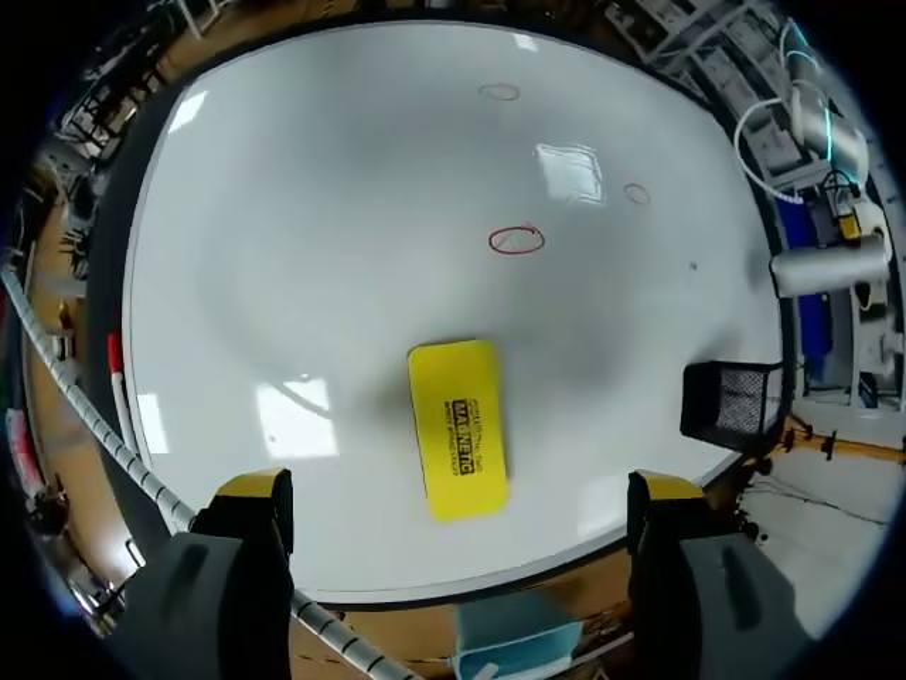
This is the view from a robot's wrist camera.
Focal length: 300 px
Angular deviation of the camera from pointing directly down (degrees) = 9
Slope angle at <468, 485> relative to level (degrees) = 2
